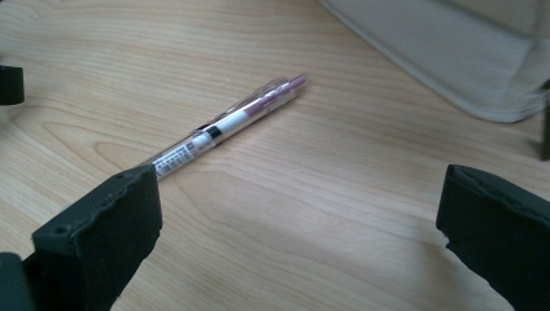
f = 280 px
Prompt: Using depth, how far is the pen at column 227, row 122 from pixel column 126, row 288?
Response: Looks like 0.083 meters.

Prompt: How far is the pen at column 227, row 122 from where the picture was taken?
Response: Roughly 0.139 meters.

Prompt: Say how far pixel column 248, row 140 is from pixel column 256, row 127.
Response: They're about 0.008 meters apart.

